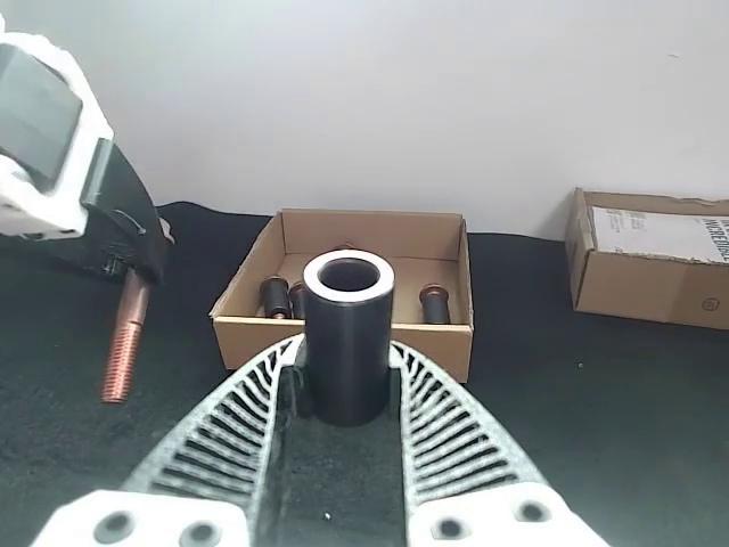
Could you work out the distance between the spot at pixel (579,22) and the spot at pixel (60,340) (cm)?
The distance is about 43.6 centimeters.
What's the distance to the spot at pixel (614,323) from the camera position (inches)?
Approximately 14.4 inches.
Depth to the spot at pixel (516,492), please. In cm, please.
7.9 centimeters or so.
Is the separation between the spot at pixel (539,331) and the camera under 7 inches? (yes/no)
no
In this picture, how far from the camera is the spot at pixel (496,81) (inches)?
Estimated at 16.2 inches.
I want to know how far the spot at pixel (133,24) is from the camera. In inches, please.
About 17.7 inches from the camera.
